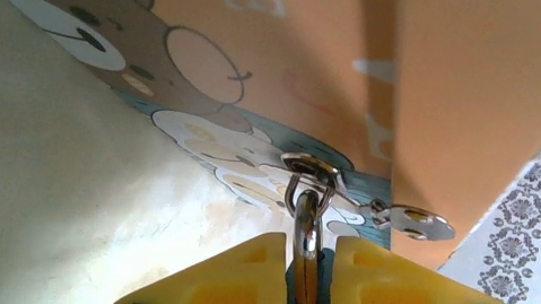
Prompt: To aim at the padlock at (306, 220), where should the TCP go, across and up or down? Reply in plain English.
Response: 0.0 in left and 0.5 in up to line up with the padlock at (306, 220).

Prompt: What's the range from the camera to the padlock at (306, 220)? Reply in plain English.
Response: Around 3.3 in.

